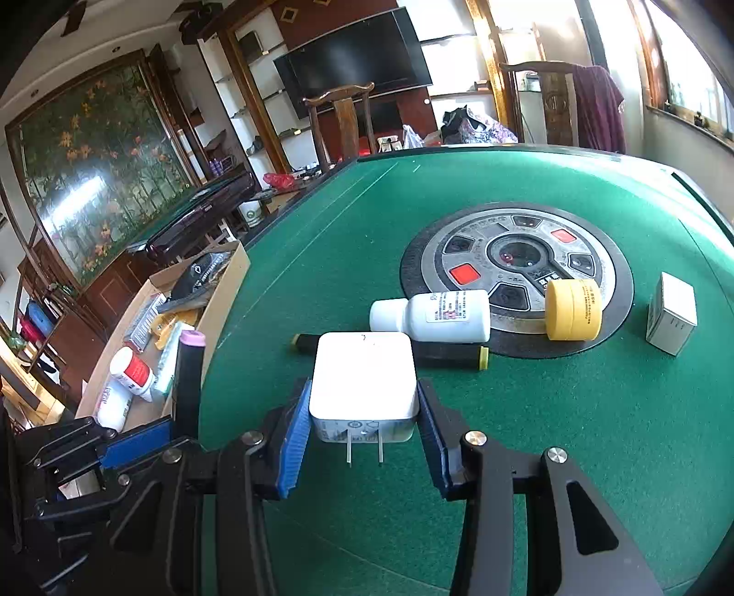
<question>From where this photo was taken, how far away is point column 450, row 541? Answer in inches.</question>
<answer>About 4.0 in.</answer>
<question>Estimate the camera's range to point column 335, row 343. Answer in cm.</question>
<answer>Somewhere near 13.1 cm.</answer>
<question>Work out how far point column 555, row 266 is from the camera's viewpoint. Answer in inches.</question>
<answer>That's 8.2 in.</answer>
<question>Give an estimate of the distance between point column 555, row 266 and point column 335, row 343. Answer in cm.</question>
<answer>My estimate is 20.6 cm.</answer>
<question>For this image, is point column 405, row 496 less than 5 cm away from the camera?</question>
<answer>no</answer>
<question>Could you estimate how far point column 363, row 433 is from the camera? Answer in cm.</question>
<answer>10.6 cm.</answer>
